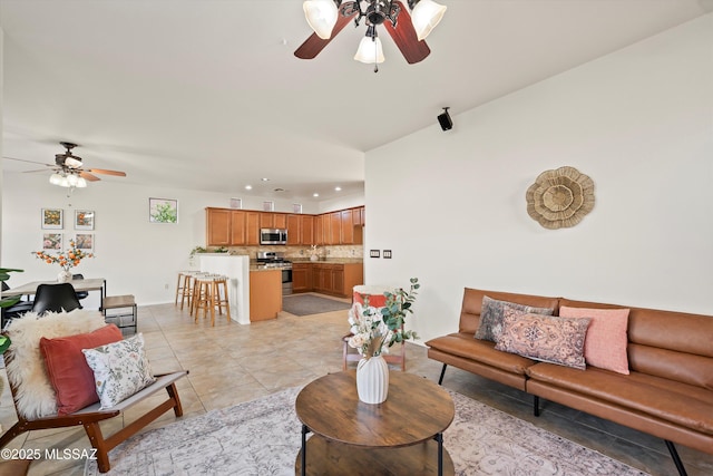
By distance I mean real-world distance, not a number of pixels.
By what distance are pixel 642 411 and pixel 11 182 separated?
29.9ft

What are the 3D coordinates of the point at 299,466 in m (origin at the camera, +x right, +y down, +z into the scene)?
(-0.30, 1.18, 1.62)

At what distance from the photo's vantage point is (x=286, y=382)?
9.77 ft

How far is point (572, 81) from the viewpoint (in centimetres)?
275

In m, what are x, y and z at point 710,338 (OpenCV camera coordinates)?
(2.24, 0.64, 1.98)

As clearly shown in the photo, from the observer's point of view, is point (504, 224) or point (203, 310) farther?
point (203, 310)

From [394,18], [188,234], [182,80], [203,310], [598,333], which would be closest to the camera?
[394,18]

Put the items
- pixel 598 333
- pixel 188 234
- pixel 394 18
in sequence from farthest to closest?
pixel 188 234 > pixel 598 333 > pixel 394 18

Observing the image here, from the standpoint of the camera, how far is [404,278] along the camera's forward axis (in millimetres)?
4266

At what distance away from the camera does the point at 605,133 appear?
257 centimetres

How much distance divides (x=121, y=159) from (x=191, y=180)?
152 centimetres

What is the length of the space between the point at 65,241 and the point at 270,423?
6465 mm

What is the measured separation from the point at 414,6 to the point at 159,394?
11.4ft

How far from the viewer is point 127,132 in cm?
392

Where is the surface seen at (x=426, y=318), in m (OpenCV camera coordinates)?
(0.88, 1.02, 3.95)

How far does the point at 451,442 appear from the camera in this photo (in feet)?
6.76

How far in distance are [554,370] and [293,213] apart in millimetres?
7845

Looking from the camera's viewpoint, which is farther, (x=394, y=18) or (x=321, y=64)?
(x=321, y=64)

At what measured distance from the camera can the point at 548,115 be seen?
2.91 metres

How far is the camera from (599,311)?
2381 millimetres

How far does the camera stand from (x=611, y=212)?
2537 millimetres

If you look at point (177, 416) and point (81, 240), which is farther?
point (81, 240)

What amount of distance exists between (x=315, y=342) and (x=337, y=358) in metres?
0.68
